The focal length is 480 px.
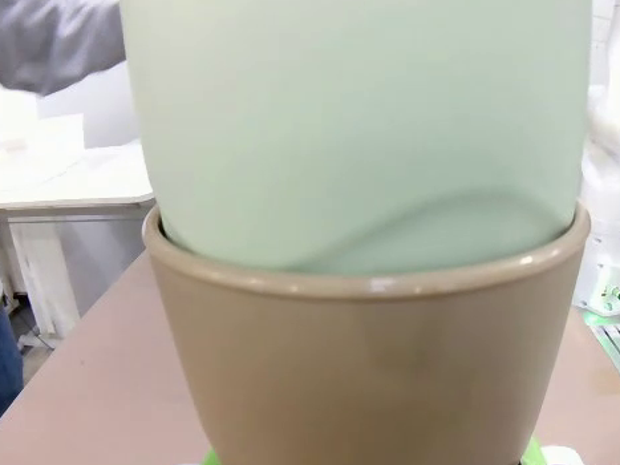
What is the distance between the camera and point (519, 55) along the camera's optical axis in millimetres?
55

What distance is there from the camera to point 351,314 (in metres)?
0.061

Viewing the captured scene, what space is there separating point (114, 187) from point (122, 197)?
8.9 centimetres

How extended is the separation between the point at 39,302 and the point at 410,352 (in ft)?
7.852

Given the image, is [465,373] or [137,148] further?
[137,148]

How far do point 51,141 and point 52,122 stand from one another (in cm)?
8.6

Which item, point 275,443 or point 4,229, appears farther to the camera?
point 4,229

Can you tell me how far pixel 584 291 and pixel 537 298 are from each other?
85.5 cm

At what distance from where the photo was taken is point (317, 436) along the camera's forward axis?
71 mm

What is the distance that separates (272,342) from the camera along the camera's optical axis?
6.6 cm

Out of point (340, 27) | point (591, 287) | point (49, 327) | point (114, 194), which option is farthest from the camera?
point (49, 327)

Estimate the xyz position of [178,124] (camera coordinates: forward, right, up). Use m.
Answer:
(0.064, -0.018, 0.015)

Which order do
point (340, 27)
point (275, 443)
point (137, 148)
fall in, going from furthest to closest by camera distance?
1. point (137, 148)
2. point (275, 443)
3. point (340, 27)

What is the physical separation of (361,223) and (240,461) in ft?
0.172

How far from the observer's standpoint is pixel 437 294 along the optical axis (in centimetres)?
6.0

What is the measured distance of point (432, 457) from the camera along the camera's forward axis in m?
0.072

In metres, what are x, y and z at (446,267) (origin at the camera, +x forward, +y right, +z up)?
(0.064, 0.019, -0.005)

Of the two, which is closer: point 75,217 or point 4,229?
point 75,217

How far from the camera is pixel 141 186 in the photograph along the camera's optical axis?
1.082m

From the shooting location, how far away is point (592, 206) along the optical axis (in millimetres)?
745

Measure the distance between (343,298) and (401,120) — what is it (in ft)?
0.077

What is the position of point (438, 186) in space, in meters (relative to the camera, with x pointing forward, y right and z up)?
(0.061, 0.017, 0.006)

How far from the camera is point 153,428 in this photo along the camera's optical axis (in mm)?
370
